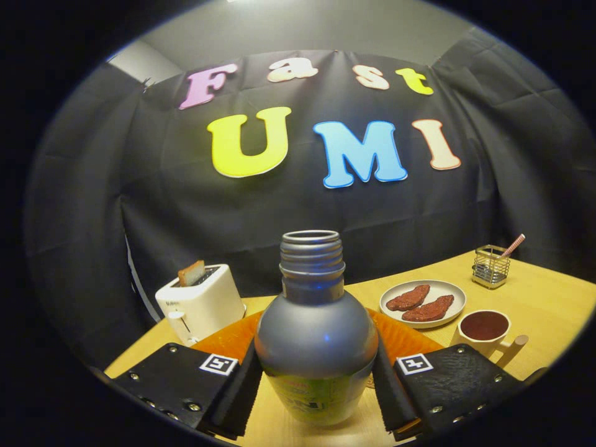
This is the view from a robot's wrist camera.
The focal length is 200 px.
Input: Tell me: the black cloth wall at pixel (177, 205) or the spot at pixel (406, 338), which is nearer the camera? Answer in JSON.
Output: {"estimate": "spot at pixel (406, 338)"}
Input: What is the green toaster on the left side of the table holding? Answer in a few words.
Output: The toaster is white; it holds bread.
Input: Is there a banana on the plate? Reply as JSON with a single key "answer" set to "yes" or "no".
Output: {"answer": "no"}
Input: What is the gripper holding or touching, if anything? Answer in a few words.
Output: A grey metal bottle
